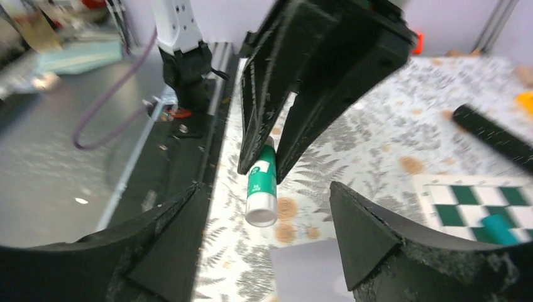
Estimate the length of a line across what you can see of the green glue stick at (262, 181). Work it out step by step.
Actual size ≈ 1.8 cm
Edges: (248, 181), (276, 182)
Size in pixels = √((276 − 248)² + (182 − 181)²) = 28 px
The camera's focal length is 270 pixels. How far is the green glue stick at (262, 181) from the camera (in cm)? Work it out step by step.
Depth = focal length × actual size / size in pixels = 270 × 1.8 / 28 = 17.4 cm
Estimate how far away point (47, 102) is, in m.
0.624
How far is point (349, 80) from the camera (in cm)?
15.7
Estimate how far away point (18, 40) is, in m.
0.844
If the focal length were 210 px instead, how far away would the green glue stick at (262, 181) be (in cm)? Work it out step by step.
Depth = focal length × actual size / size in pixels = 210 × 1.8 / 28 = 13.5 cm
